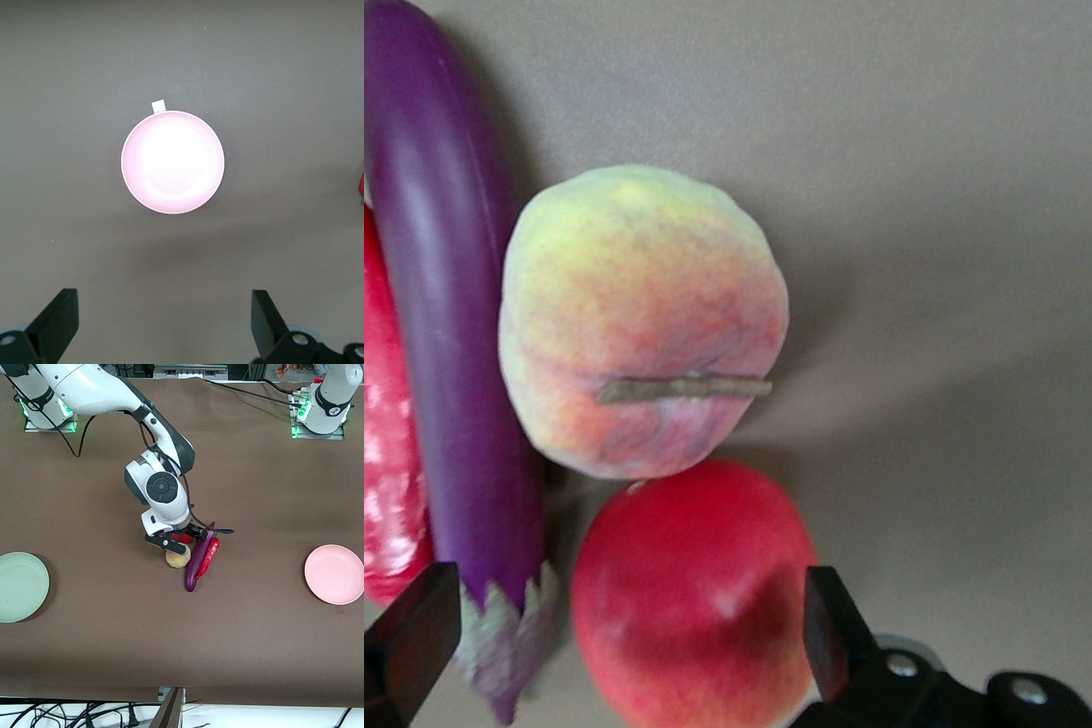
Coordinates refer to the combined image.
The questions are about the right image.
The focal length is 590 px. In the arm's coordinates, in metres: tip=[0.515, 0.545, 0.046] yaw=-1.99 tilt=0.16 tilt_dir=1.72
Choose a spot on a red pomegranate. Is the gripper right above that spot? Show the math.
Red pomegranate: pixel (694, 599)
Spot straight below the gripper: (637, 580)
Error right in the picture ≈ 0.018 m
Error up in the picture ≈ 0.005 m (as if seen from straight overhead; perspective puts the point's pixel below the landing spot)
Picture right, in the arm's axes = (cos(yaw), sin(yaw)) = (cos(-1.99), sin(-1.99)) = (-0.407, -0.913)
Picture up, in the arm's axes = (-sin(yaw), cos(yaw)) = (0.913, -0.407)
Move = error right × picture right + error up × picture up = 0.018 × (-0.407, -0.913) + 0.005 × (0.913, -0.407) = (-0.003, -0.018) m
New position = tip + move = (0.515, 0.545) + (-0.003, -0.018) = (0.512, 0.527) m
Distance to move = √((-0.003)² + (-0.018)²) = 0.018 m
Lined up (within 0.02 m)? 0.018 < 0.02, so yes
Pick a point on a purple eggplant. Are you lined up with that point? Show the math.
Purple eggplant: pixel (446, 334)
Spot straight below the gripper: (637, 580)
Error right in the picture ≈ -0.054 m
Error up in the picture ≈ 0.067 m
Picture right, in the arm's axes = (cos(yaw), sin(yaw)) = (cos(-1.99), sin(-1.99)) = (-0.407, -0.913)
Picture up, in the arm's axes = (-sin(yaw), cos(yaw)) = (0.913, -0.407)
Move = error right × picture right + error up × picture up = -0.054 × (-0.407, -0.913) + 0.067 × (0.913, -0.407) = (0.083, 0.022) m
New position = tip + move = (0.515, 0.545) + (0.083, 0.022) = (0.598, 0.567) m
Distance to move = √(0.083² + 0.022²) = 0.086 m
Lined up (within 0.02 m)? 0.086 ≥ 0.02, so no
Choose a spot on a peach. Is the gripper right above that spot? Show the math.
Peach: pixel (641, 319)
Spot straight below the gripper: (637, 580)
Error right in the picture ≈ 0.008 m
Error up in the picture ≈ 0.076 m
Picture right, in the arm's axes = (cos(yaw), sin(yaw)) = (cos(-1.99), sin(-1.99)) = (-0.407, -0.913)
Picture up, in the arm's axes = (-sin(yaw), cos(yaw)) = (0.913, -0.407)
Move = error right × picture right + error up × picture up = 0.008 × (-0.407, -0.913) + 0.076 × (0.913, -0.407) = (0.066, -0.038) m
New position = tip + move = (0.515, 0.545) + (0.066, -0.038) = (0.581, 0.507) m
Distance to move = √(0.066² + (-0.038)²) = 0.076 m
Lined up (within 0.02 m)? 0.076 ≥ 0.02, so no
